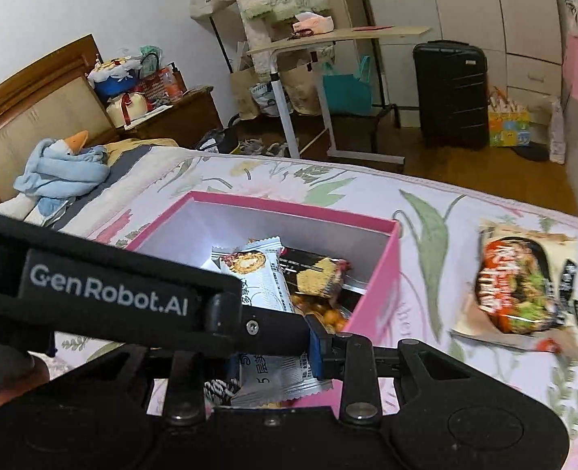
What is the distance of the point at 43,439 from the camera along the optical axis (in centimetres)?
3.2

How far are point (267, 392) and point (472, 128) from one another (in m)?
1.567

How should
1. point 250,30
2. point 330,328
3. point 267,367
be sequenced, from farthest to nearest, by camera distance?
1. point 250,30
2. point 330,328
3. point 267,367

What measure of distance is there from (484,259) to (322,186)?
308mm

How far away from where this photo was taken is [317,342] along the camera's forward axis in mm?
106

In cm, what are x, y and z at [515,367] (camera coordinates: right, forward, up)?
(21.9, 20.7, -11.9)

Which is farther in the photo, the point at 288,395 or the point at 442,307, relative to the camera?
the point at 442,307

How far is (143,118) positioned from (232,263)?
1.255m

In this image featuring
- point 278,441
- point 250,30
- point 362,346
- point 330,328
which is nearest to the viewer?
point 278,441

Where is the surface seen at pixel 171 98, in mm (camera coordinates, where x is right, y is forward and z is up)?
(-528, 1219, 642)

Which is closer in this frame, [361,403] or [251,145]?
[361,403]

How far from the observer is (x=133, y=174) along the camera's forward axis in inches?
33.54

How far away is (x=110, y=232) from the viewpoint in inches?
24.16

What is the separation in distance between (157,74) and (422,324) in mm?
1538

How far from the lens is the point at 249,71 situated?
5.278 ft

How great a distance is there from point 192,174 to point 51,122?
852 mm

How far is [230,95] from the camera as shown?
181.6 centimetres

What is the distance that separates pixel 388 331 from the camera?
0.287m

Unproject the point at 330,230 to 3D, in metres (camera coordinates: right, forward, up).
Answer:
(0.041, 0.299, 0.004)

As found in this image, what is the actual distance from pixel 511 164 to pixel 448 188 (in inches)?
44.46

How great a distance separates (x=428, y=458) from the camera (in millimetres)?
37

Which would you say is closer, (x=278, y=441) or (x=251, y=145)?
(x=278, y=441)

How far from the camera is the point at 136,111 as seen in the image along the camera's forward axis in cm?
116.8
